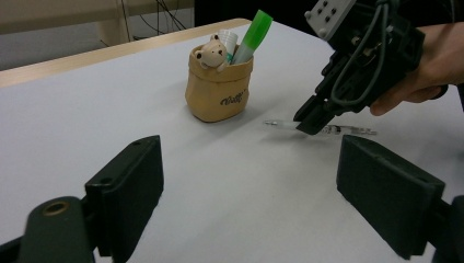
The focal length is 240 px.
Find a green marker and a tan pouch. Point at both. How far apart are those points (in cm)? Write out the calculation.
Green marker: pixel (259, 25), depth ≈ 27.0 cm
Tan pouch: pixel (217, 91), depth ≈ 27.5 cm
Offset in the image plane ≈ 8.9 cm
Depth offset = 27.5 - 27.0 = 0.5 cm
Total distance = √(offset in the image plane² + depth offset²) = √(8.9² + 0.5²) = 8.9 cm
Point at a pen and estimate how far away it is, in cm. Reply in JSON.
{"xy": [335, 129], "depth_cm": 30.1}
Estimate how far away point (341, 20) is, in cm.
19.7
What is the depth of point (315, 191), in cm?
24.3
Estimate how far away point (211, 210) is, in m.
0.215
